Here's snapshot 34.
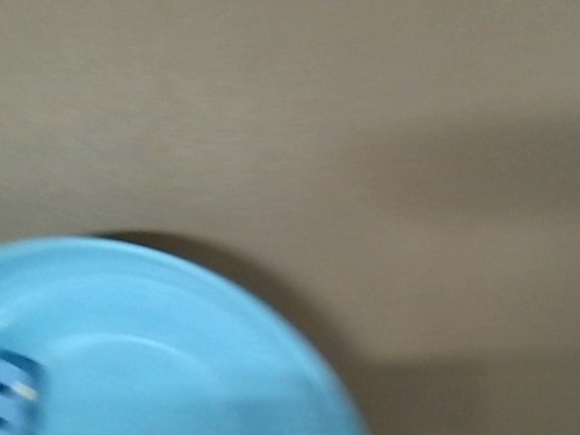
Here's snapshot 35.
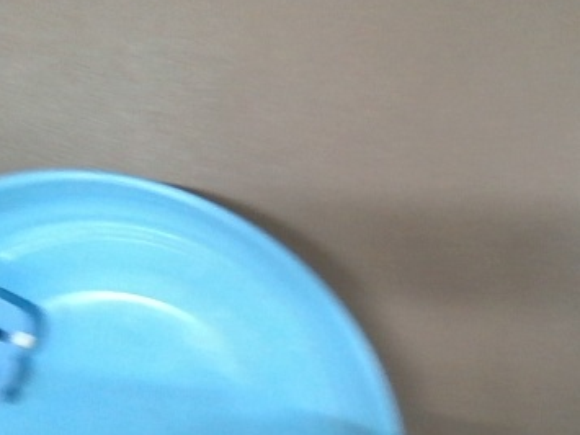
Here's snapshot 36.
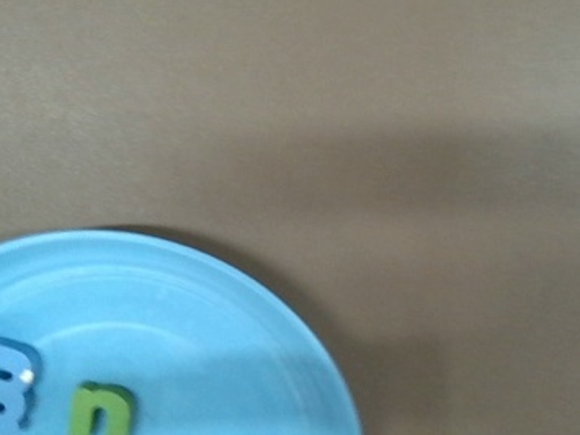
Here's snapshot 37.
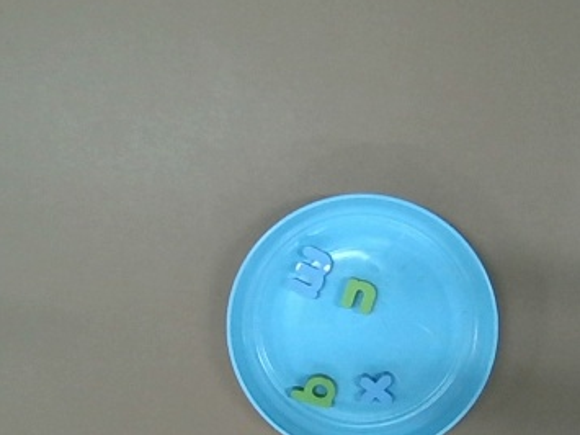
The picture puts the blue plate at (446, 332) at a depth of 472 millimetres.
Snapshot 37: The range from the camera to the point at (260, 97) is 490 millimetres.
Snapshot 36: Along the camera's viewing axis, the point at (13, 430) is 248 millimetres out.
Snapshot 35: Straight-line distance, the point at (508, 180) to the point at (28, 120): 158 millimetres.
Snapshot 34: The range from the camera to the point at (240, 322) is 221 millimetres.
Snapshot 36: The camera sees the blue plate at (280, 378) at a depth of 253 millimetres.
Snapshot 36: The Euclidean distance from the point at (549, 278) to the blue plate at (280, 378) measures 121 millimetres.
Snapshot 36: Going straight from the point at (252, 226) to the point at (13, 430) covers 125 millimetres.
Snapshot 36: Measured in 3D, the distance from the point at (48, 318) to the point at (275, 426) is 100 millimetres.
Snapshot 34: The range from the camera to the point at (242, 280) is 230 millimetres.
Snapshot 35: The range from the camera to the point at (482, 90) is 204 millimetres.
